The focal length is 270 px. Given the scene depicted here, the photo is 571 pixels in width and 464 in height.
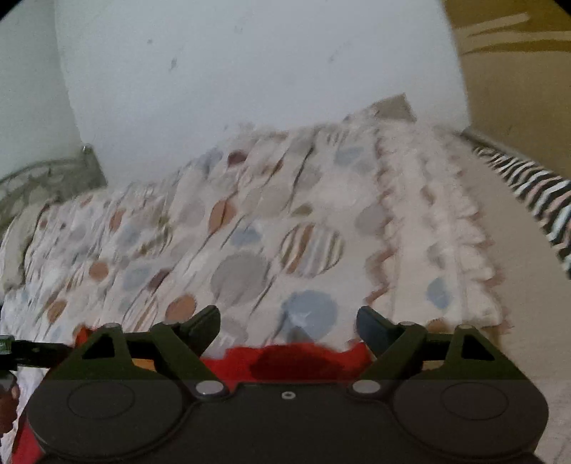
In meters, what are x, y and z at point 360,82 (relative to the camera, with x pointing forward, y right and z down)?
(1.020, 0.325, -0.743)

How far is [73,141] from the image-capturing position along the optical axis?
1.348 m

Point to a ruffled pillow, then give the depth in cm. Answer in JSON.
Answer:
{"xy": [439, 228], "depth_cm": 26.4}

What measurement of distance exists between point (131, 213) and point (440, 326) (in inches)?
22.45

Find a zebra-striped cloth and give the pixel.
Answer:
[531, 186]

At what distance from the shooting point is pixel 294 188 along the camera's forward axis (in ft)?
1.349

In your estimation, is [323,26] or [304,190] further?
[323,26]

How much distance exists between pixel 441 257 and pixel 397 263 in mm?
47

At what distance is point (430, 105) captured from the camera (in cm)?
98.9

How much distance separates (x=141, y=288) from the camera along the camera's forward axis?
0.364 meters

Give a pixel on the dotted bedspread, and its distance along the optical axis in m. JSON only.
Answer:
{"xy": [228, 250], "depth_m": 0.351}

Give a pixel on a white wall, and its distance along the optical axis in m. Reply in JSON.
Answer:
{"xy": [249, 71], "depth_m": 1.086}

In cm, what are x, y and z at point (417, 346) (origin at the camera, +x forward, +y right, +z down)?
(7.5, 4.1, 3.2)

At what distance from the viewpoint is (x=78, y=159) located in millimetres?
1389

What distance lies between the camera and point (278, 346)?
205mm

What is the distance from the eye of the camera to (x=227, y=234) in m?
0.376

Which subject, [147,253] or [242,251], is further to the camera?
[147,253]

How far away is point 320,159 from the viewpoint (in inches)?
17.88

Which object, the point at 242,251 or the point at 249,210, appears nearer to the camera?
the point at 242,251

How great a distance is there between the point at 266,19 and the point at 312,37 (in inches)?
9.73

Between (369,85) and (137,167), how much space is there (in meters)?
1.452
